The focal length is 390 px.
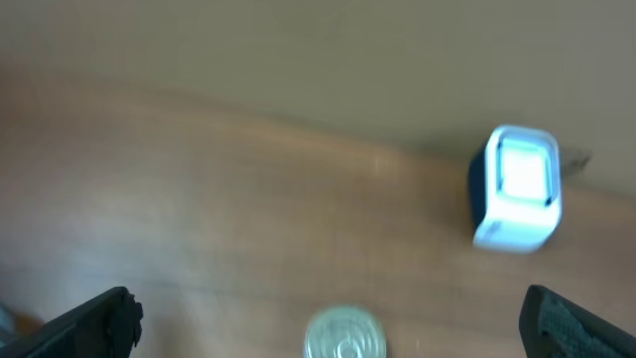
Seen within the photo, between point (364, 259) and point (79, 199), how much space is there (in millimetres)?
329

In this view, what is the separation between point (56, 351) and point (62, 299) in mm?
377

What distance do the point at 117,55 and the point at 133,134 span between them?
0.10 m

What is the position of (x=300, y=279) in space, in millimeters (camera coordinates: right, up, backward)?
(-19, -108, -419)

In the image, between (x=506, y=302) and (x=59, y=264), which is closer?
(x=59, y=264)

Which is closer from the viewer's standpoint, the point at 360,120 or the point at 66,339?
the point at 66,339

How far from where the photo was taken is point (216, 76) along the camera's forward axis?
498 millimetres

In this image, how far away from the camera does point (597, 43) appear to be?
38.2cm

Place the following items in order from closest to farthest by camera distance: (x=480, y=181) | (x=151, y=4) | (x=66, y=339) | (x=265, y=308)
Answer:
(x=66, y=339) → (x=265, y=308) → (x=151, y=4) → (x=480, y=181)

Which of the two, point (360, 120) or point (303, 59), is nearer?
point (303, 59)

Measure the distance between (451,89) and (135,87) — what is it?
423mm

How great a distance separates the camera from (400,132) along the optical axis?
0.53 meters

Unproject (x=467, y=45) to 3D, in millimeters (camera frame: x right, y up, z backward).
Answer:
(163, 146, -410)

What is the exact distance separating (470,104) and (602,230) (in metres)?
0.25

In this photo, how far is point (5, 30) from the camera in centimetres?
48.8

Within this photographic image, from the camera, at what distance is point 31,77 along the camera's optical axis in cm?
53.3

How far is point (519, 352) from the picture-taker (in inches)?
15.80

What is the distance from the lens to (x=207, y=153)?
0.50 m

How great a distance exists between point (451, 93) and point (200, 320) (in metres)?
0.38

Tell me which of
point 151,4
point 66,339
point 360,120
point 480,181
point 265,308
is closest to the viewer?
point 66,339

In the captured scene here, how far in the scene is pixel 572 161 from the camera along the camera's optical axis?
524mm

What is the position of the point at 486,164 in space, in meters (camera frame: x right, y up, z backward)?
(0.200, 0.018, -0.449)

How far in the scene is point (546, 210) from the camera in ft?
1.42
